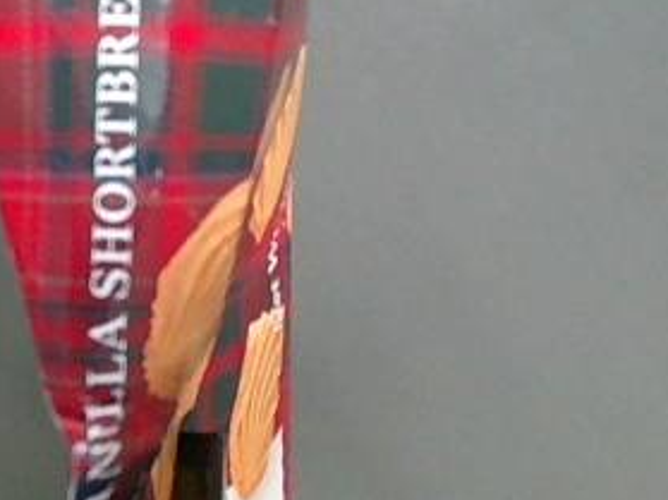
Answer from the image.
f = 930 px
the red plaid box seen at (142, 120) observed depth: 4 inches
farther of point (84, 312) and point (204, 462): Point (204, 462)
point (614, 259) camera depth: 13 inches
measured depth of point (611, 438): 13 inches
point (116, 104)/point (515, 355) closer to camera: Point (116, 104)
point (652, 350) range from camera: 13 inches
